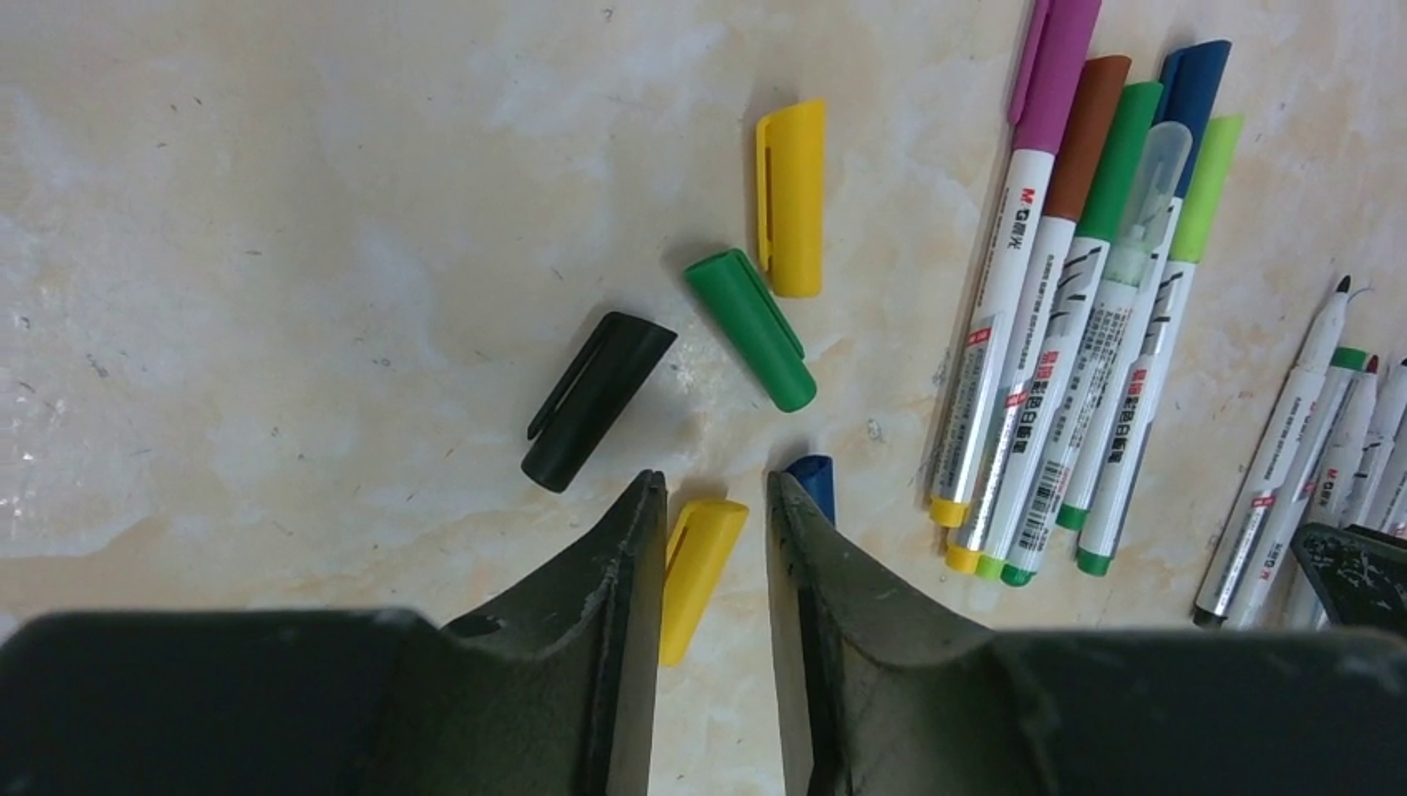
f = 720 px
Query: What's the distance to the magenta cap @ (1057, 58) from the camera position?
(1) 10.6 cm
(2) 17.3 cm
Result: (2)
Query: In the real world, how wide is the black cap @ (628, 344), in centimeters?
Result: 1.4 cm.
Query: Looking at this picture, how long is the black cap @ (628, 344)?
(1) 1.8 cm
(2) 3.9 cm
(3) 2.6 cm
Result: (2)
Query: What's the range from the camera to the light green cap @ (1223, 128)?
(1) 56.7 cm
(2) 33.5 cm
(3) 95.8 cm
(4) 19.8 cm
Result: (4)
